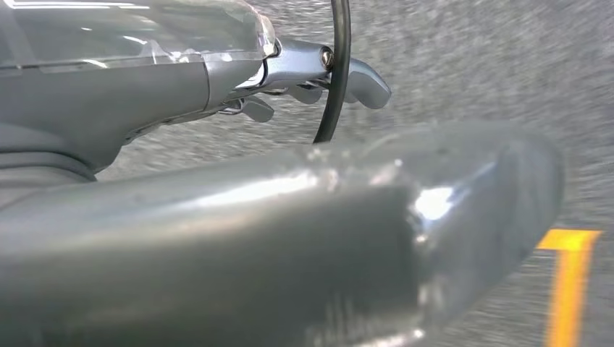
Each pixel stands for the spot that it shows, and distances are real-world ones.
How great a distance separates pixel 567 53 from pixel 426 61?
0.778 feet

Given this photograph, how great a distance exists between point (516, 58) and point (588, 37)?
0.114m

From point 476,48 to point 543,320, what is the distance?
1.840 feet

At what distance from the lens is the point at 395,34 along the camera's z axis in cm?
58.9

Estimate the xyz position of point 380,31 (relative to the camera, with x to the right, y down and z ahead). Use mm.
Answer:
(139, -274, 591)

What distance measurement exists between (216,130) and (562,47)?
2.274ft

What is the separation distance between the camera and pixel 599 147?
565mm

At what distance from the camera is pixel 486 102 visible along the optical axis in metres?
0.580

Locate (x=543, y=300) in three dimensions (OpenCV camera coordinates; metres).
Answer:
(0.477, 0.251, 0.626)

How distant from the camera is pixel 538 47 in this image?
0.553 meters

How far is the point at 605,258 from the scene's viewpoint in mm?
597

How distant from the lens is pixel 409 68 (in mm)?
595

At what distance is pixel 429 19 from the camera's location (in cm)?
57.4

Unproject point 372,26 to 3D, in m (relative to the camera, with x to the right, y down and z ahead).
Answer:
(0.124, -0.283, 0.590)

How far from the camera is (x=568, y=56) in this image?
1.798 ft

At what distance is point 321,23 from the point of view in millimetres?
651

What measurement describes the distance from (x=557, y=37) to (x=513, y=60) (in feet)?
0.247

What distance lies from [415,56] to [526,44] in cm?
19.1
